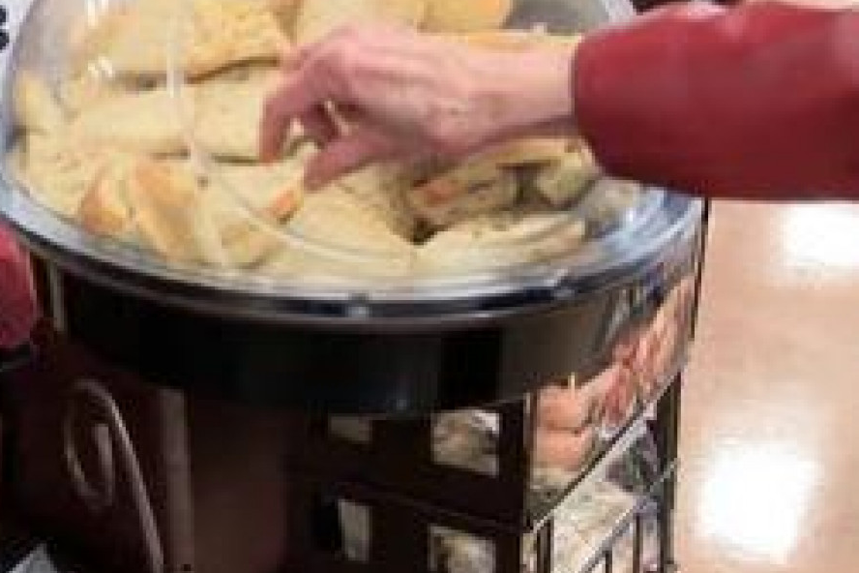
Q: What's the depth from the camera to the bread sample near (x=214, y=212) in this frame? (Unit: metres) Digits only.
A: 1.60
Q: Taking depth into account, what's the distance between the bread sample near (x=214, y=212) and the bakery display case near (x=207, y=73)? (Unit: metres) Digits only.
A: 0.14
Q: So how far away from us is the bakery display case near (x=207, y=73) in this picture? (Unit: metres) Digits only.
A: 1.71
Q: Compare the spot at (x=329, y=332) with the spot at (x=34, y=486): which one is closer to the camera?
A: spot at (x=329, y=332)
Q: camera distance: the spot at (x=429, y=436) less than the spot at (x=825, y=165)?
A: no
